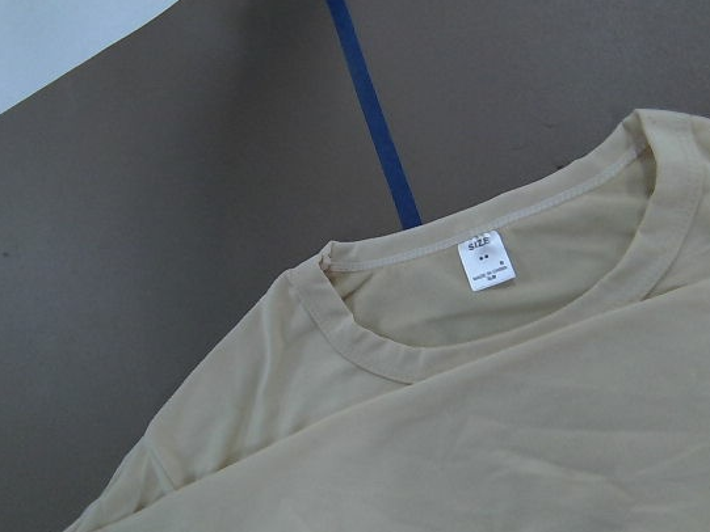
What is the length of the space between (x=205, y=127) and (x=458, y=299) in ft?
0.647

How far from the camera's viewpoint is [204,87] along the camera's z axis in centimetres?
38.6

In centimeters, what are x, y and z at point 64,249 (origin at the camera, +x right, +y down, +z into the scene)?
(-19.5, -1.1, 40.1)

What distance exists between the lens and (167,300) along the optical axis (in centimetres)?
36.1

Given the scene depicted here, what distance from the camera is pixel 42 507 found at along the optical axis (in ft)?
1.182

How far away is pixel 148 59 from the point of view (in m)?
0.410

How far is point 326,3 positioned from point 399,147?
110 millimetres

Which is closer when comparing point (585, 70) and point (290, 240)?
point (585, 70)

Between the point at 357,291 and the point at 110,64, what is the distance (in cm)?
25.8

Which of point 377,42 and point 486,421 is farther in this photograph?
point 377,42

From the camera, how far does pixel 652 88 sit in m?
0.285

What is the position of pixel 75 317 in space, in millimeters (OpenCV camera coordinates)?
(-180, 33, 385)

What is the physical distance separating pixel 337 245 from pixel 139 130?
0.174 metres

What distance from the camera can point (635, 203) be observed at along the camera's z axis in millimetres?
273

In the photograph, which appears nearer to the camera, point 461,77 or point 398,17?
point 461,77

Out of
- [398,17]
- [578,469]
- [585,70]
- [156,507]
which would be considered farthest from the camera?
[398,17]

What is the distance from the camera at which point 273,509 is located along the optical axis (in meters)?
0.300

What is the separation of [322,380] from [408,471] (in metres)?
0.062

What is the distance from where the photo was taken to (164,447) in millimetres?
323

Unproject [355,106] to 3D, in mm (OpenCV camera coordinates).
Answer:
(0, -90, 342)

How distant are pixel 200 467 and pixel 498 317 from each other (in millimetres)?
174

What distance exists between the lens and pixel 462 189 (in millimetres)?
308

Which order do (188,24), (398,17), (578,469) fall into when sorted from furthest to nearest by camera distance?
(188,24) > (398,17) > (578,469)
